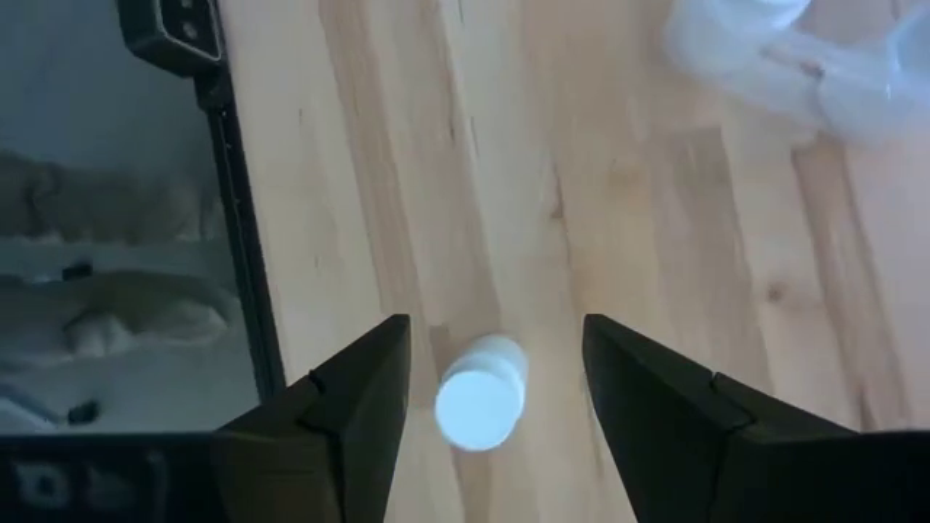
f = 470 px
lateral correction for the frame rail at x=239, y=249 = left
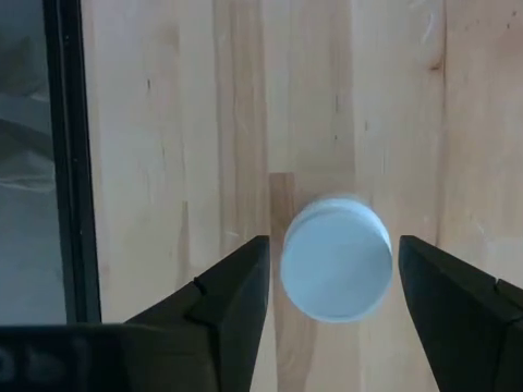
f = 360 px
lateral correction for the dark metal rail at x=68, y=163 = left
